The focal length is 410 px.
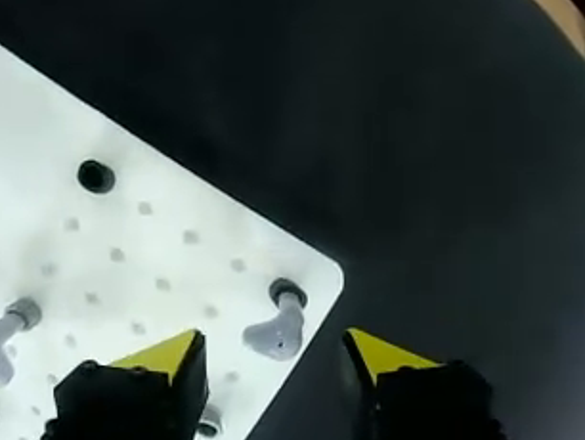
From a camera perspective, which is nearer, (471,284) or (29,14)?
(29,14)

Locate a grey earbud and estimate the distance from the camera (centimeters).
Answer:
[272, 324], 11.9 centimeters

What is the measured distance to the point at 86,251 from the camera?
0.132m

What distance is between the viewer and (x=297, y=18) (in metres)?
0.150

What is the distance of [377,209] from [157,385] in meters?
0.114

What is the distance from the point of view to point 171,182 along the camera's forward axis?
138 mm

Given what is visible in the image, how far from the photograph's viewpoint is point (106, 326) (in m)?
0.135

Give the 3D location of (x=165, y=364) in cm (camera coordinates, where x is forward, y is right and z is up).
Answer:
(8.2, -2.7, -3.2)

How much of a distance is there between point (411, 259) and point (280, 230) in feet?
0.195

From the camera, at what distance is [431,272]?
168 mm

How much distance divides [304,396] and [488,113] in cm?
15.3

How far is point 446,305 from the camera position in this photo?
0.171 metres

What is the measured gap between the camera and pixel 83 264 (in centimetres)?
13.2

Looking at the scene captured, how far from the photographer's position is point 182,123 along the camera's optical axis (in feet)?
0.466

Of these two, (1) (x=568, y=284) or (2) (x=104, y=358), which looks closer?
(2) (x=104, y=358)

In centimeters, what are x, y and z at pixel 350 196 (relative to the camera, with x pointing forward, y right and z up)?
(15.8, 2.3, 0.9)

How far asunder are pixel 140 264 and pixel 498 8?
0.213m

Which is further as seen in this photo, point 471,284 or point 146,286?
point 471,284
